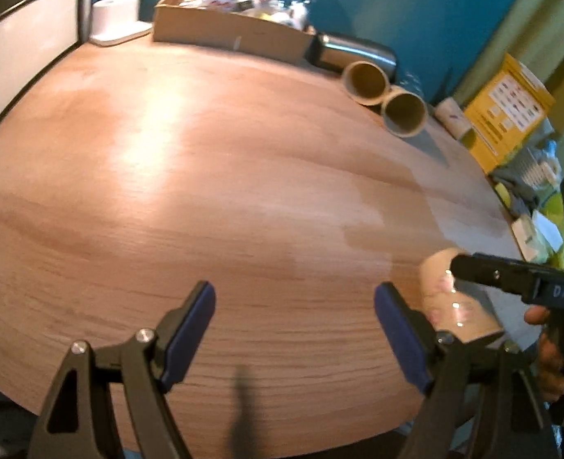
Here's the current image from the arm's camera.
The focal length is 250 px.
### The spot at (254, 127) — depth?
9.3 inches.

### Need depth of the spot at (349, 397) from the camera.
5.6 inches.

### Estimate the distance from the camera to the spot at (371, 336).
6.6 inches.

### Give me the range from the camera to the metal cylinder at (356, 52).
13.8 inches.

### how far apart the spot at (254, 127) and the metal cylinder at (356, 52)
11.1 inches.

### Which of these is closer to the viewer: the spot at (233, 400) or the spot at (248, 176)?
The spot at (233, 400).

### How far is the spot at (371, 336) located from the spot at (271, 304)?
3.2 inches.

